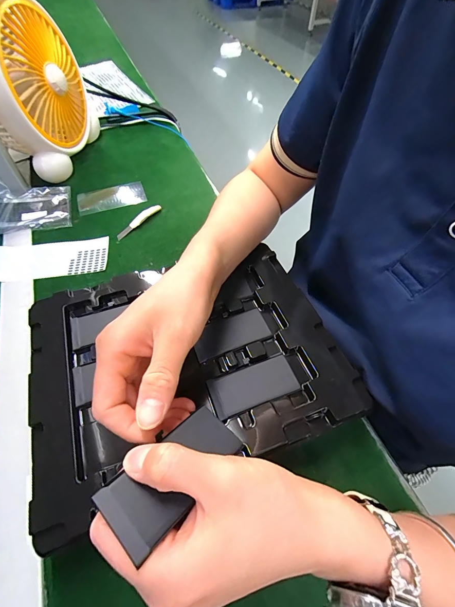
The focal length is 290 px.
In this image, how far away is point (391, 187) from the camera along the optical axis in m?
0.211

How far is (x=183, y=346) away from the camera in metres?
0.186

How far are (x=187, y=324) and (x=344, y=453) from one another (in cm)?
20.0

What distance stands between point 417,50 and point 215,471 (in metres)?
0.273

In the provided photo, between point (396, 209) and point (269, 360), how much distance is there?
15.9 cm

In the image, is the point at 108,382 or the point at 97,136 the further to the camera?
the point at 97,136

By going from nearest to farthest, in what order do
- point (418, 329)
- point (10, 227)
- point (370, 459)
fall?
point (418, 329) → point (370, 459) → point (10, 227)

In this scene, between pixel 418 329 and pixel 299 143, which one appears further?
pixel 299 143

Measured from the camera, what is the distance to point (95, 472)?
0.220 meters

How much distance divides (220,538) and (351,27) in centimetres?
33.7

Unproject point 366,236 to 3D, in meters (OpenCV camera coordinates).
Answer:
(0.111, -0.053, 0.233)

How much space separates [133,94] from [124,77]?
9.7 centimetres

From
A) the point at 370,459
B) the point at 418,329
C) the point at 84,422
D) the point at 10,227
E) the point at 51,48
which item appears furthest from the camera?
the point at 51,48

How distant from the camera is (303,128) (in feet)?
0.921

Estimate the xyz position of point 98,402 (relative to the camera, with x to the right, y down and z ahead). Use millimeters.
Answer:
(-77, 59, 172)

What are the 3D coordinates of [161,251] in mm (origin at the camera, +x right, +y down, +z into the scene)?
(-96, -74, 409)

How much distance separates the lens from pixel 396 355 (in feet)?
0.712

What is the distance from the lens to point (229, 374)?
0.266 metres

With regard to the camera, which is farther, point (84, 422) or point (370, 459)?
point (370, 459)

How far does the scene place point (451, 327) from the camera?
0.619ft

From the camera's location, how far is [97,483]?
0.214m

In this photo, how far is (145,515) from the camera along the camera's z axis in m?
0.140

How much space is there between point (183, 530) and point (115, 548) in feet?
0.101
